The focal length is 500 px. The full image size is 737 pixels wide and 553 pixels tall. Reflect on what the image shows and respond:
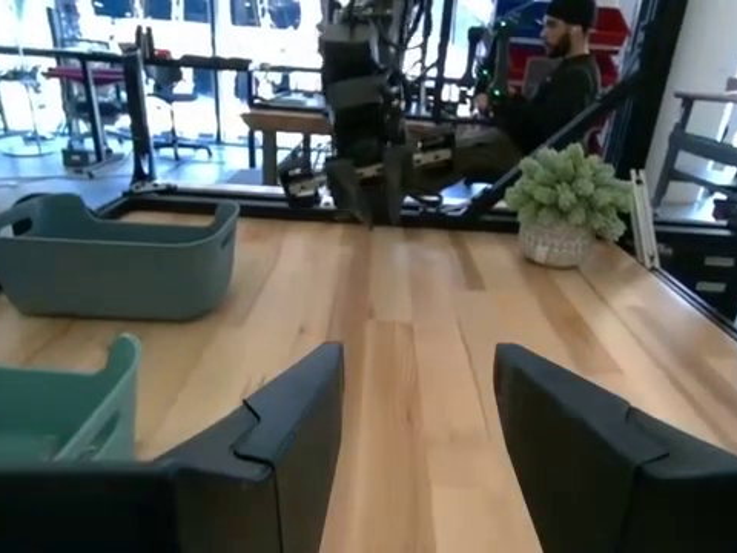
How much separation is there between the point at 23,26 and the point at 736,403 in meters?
3.88

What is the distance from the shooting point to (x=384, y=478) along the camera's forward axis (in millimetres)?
270

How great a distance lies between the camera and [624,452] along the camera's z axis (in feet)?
0.20

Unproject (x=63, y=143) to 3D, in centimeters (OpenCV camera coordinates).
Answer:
(-213.1, -92.9, 350.4)

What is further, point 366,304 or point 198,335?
point 366,304

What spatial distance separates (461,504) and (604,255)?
1.375 feet

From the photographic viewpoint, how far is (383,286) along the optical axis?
0.47 meters

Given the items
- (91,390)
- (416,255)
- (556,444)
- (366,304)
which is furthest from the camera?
(416,255)

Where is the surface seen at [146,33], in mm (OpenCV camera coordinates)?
(-1264, -1388, 2852)

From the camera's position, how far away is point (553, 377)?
84 mm

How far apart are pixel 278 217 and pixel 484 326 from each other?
34.2 centimetres

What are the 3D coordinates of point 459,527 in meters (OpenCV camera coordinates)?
(0.046, 0.125, 0.244)

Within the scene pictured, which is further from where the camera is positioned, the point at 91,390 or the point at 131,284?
the point at 131,284

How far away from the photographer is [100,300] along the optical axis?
40.1 cm

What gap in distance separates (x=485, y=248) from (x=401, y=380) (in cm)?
27.3

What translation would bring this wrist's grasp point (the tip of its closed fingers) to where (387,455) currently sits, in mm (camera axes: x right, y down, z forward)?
(-1, 83, 175)

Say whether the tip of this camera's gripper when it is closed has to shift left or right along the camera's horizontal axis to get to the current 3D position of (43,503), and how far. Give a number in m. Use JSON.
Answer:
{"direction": "left", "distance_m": 0.036}

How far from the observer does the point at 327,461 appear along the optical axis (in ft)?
0.29

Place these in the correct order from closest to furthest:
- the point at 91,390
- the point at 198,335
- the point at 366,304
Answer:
1. the point at 91,390
2. the point at 198,335
3. the point at 366,304

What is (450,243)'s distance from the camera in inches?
22.82

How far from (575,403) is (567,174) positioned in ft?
1.85

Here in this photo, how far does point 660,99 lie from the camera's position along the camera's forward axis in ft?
2.31

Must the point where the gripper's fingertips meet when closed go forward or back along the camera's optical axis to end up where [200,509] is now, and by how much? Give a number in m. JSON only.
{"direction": "back", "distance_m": 0.069}

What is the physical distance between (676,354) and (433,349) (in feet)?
0.66

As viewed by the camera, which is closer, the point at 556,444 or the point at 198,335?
the point at 556,444

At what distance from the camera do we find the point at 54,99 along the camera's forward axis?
332.9cm

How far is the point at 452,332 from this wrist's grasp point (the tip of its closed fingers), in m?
0.30
